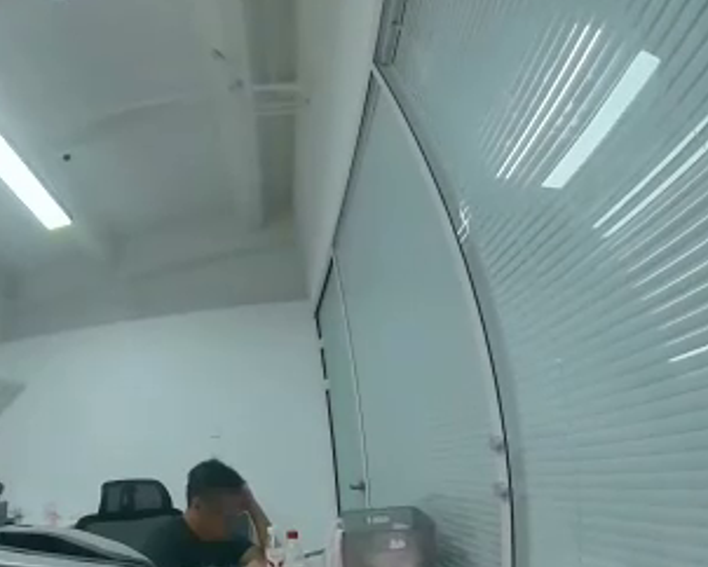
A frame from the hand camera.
### How far from the camera would you say pixel 287,251 is (m)?
3.27 m

### does the camera sit more than 0.55 m from pixel 430,565
Write 1 for yes and 0 for no.
1

### Depth reading at pixel 312,460 (m)?
2.45 m

### Which is closer to the camera if you compare pixel 153,469 and pixel 97,301?
pixel 153,469

### Find the depth of pixel 24,130. Answer in m.
1.75 m

### What's the range from the camera to pixel 57,113 (m)?
1.80 m

